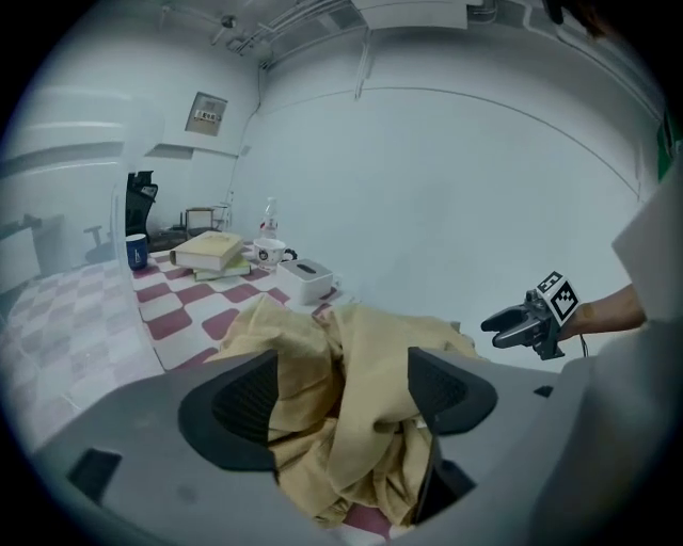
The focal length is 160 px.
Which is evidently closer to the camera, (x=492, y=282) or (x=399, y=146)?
(x=492, y=282)

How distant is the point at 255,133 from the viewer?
5.538 feet

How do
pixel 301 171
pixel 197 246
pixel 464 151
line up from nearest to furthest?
1. pixel 197 246
2. pixel 464 151
3. pixel 301 171

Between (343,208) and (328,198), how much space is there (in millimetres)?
186

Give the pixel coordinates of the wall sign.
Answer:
[205, 112]

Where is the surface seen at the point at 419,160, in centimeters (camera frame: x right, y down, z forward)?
(52.5, -79.3, 95.0)

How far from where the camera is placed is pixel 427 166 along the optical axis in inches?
36.91

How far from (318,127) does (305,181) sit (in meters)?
0.574

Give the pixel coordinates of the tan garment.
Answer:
(332, 406)

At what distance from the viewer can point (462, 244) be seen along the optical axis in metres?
0.937

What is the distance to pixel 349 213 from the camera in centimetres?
130.8

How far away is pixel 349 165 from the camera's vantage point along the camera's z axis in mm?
1212

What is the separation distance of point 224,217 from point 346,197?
2.090 meters

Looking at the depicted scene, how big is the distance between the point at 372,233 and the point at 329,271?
2.866 ft

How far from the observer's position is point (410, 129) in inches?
36.03

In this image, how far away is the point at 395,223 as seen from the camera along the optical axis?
3.757 ft

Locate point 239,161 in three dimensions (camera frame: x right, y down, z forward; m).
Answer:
(-1.601, -1.684, 1.907)

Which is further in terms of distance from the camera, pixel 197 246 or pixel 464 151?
pixel 464 151

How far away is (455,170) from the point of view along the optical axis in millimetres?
853
